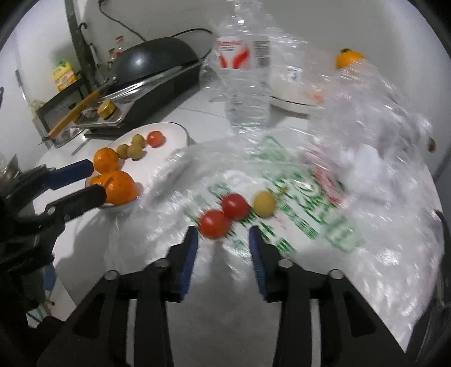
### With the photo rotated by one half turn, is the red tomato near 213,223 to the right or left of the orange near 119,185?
left

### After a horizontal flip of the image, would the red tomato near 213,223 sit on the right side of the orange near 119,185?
no

